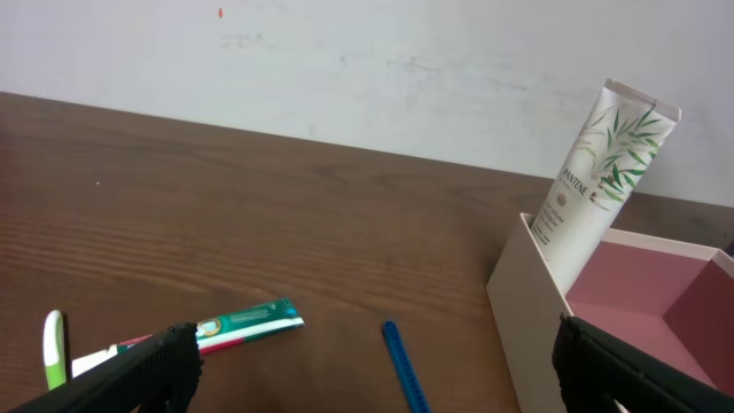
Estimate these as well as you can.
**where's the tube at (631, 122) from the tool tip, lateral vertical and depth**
16.5 centimetres to the right, then 1.8 centimetres up, then 16.3 centimetres forward

